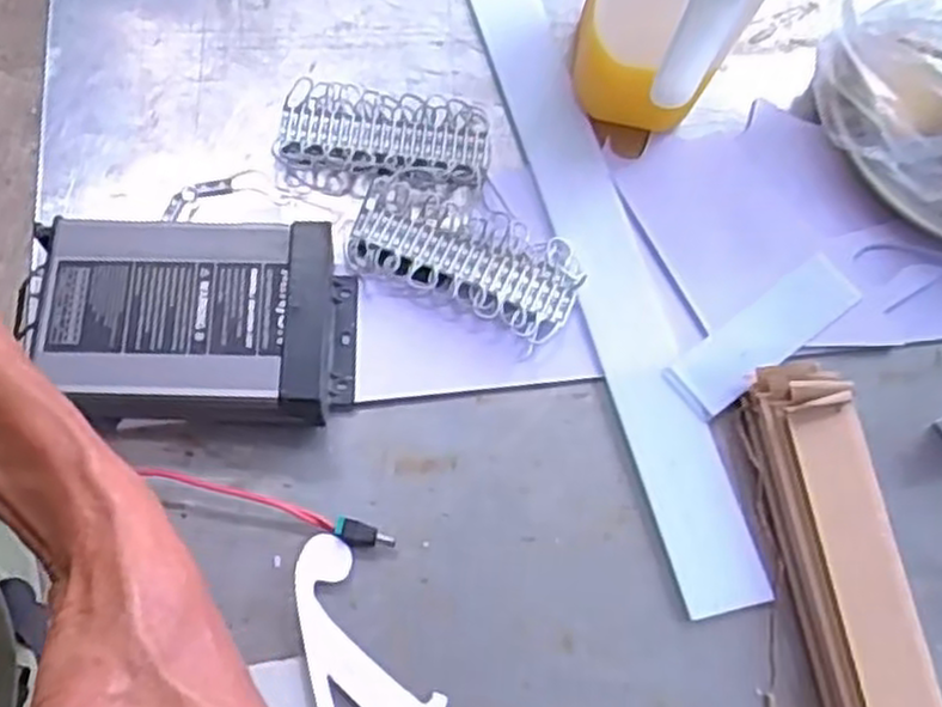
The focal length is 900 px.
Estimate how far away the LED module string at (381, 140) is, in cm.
59.5
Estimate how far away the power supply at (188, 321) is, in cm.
52.6
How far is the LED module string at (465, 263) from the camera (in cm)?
56.5
